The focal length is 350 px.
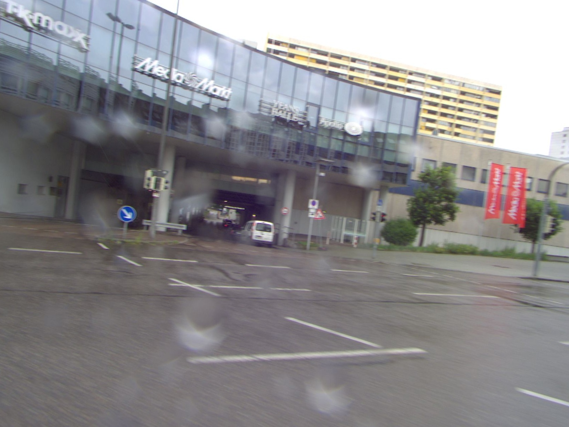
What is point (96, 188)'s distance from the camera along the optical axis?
37512 millimetres

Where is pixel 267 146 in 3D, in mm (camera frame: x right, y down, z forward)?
(-1251, -4610, 25420)

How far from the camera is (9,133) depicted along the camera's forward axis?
21.3 meters

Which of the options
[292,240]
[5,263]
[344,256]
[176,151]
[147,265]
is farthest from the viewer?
[292,240]

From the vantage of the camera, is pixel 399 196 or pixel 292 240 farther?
pixel 399 196

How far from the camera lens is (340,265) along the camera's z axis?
14.5 m

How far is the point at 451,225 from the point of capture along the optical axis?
126ft

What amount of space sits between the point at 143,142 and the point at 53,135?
8.06 metres

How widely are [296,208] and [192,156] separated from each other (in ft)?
38.3

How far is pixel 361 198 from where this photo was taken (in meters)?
36.3

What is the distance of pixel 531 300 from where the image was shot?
10.3m

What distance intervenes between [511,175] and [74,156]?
38.8 meters

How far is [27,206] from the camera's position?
24257 millimetres

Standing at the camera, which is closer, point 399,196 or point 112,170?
point 112,170

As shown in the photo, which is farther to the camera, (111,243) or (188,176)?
(188,176)

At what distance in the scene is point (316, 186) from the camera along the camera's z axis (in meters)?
35.3

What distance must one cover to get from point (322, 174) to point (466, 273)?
48.0 feet

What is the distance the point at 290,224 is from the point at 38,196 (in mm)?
21020

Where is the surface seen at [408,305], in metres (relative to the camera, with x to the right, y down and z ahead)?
(2.64, 1.88, 7.45)

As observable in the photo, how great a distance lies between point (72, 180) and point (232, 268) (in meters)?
27.1

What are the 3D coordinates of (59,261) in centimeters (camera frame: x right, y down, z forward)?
(-497, 102, 766)

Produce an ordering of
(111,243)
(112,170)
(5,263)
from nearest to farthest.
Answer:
1. (5,263)
2. (111,243)
3. (112,170)

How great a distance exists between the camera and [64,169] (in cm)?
2919
